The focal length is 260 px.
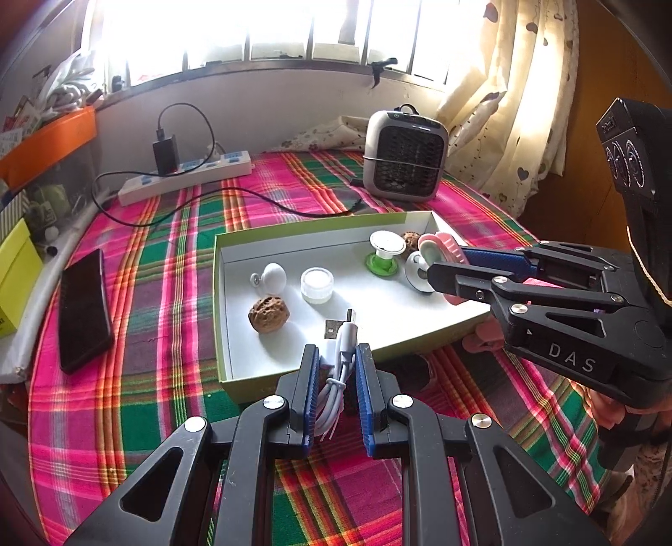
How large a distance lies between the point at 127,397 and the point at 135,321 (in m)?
0.074

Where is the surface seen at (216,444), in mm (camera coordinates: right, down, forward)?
(-36, 48, 62)

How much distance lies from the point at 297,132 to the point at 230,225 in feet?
1.212

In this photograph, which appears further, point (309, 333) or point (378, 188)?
point (378, 188)

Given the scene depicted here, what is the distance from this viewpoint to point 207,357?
17.1 centimetres

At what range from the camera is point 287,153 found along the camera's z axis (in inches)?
19.52

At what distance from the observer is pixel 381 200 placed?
14.29 inches

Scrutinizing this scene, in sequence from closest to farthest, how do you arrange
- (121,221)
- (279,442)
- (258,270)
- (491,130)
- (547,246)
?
(279,442) → (547,246) → (258,270) → (121,221) → (491,130)

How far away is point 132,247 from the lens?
249 millimetres

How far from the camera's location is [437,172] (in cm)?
32.7

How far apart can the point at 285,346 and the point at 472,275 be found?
0.440 feet

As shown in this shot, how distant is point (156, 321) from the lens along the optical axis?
7.34 inches

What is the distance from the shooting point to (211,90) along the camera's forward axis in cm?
38.4

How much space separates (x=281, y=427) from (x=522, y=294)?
0.349ft

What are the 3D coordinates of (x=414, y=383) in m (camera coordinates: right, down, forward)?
(0.051, 0.063, 0.153)

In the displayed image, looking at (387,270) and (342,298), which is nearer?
(342,298)

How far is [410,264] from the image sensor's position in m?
0.233
